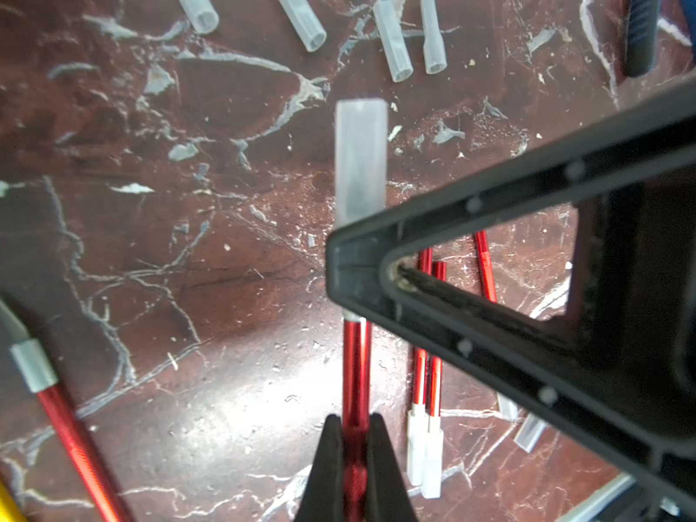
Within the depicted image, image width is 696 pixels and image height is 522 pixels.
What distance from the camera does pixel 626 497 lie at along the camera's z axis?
0.874ft

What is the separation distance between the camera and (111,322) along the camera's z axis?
0.451 ft

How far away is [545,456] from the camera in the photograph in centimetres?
23.6

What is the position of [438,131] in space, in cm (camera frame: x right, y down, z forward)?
(6.0, -8.0, 19.1)

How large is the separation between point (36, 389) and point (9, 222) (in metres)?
0.067

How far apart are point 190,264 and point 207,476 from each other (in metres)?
0.104

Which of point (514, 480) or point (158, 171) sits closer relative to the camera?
point (158, 171)

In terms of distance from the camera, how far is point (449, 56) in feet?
0.629

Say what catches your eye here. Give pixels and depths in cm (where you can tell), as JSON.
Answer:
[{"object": "bare red knife", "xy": [68, 420], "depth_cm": 13.0}, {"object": "cap", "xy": [360, 153]}, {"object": "held knife", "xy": [355, 361], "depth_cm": 8.3}]

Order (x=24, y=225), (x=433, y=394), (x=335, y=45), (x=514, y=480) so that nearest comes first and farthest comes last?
(x=24, y=225), (x=335, y=45), (x=433, y=394), (x=514, y=480)

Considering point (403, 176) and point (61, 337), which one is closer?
point (61, 337)

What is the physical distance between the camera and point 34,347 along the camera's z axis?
0.125 meters

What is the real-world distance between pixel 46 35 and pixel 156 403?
0.528 feet

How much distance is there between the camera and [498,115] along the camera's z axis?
8.14 inches

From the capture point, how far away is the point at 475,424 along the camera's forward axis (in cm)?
21.0

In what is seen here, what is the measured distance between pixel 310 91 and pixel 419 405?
0.618 ft

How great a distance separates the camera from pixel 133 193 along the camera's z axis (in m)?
0.138

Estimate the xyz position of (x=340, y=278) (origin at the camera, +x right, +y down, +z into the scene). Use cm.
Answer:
(-0.2, 0.4, 6.5)
